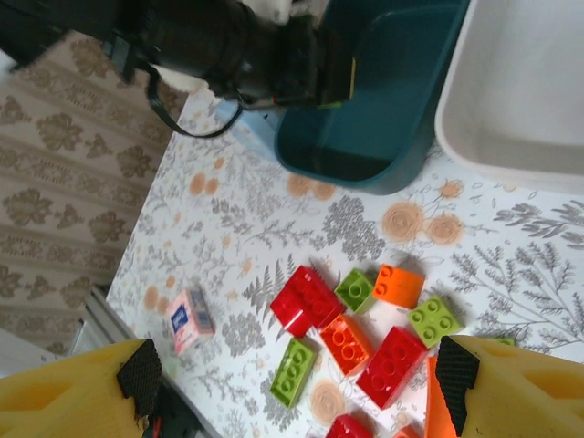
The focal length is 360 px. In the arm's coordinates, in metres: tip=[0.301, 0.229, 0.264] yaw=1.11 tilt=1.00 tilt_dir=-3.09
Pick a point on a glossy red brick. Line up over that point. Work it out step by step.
Glossy red brick: pixel (398, 358)
Spot straight below the gripper: (488, 354)
Error right in the picture ≈ -0.067 m
Error up in the picture ≈ -0.001 m
Picture right, in the arm's axes = (cos(yaw), sin(yaw)) = (cos(1.11), sin(1.11)) = (0.445, 0.896)
Picture up, in the arm's axes = (-sin(yaw), cos(yaw)) = (-0.896, 0.445)
Move = error right × picture right + error up × picture up = -0.067 × (0.445, 0.896) + (-0.001) × (-0.896, 0.445) = (-0.029, -0.060) m
Target = tip + move = (0.301, 0.229) + (-0.029, -0.060) = (0.272, 0.169) m
Length of the move = √((-0.029)² + (-0.060)²) = 0.067 m
Lined up to begin with (within 0.02 m)? 0.067 ≥ 0.02, so no
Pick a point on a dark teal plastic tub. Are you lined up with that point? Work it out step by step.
Dark teal plastic tub: pixel (366, 145)
Spot straight below the gripper: (488, 354)
Error right in the picture ≈ -0.079 m
Error up in the picture ≈ 0.221 m
Picture right, in the arm's axes = (cos(yaw), sin(yaw)) = (cos(1.11), sin(1.11)) = (0.445, 0.896)
Picture up, in the arm's axes = (-sin(yaw), cos(yaw)) = (-0.896, 0.445)
Move = error right × picture right + error up × picture up = -0.079 × (0.445, 0.896) + 0.221 × (-0.896, 0.445) = (-0.233, 0.028) m
Target = tip + move = (0.301, 0.229) + (-0.233, 0.028) = (0.068, 0.257) m
Length of the move = √((-0.233)² + 0.028²) = 0.235 m
Lined up (within 0.02 m)? 0.235 ≥ 0.02, so no
